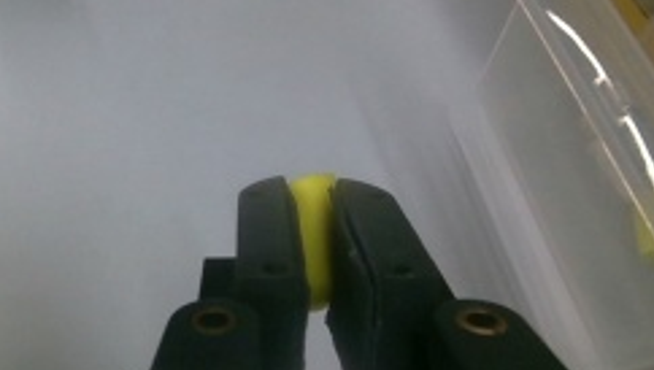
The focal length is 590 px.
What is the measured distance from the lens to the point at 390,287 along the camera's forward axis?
0.070 m

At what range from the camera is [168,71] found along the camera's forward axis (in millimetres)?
259

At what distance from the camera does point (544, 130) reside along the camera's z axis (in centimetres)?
26.0

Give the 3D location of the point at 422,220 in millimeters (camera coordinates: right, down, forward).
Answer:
(37, 14, 239)

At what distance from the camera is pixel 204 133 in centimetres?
24.7

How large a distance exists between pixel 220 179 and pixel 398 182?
0.239ft

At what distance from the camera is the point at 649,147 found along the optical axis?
5.61 inches

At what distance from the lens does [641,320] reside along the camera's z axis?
0.229m

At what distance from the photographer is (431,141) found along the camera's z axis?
0.255 metres

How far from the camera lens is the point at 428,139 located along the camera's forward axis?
256mm

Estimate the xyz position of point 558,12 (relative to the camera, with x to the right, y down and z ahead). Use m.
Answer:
(0.060, -0.046, 0.163)

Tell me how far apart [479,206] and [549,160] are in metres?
0.038

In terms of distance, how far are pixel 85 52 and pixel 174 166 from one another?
75 mm

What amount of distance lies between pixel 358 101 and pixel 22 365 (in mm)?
171

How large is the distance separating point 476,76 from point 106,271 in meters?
0.180

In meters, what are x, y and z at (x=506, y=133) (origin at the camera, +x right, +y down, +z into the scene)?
(0.075, -0.022, 0.260)

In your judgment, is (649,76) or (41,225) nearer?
(649,76)

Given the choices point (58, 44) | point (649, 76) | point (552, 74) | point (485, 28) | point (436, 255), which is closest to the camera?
point (649, 76)

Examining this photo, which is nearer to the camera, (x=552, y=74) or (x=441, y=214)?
(x=552, y=74)

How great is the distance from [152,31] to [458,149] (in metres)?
0.148

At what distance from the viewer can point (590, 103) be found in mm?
155

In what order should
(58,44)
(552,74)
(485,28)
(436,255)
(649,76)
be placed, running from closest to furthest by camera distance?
(649,76) < (552,74) < (436,255) < (58,44) < (485,28)

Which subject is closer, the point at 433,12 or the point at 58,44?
the point at 58,44
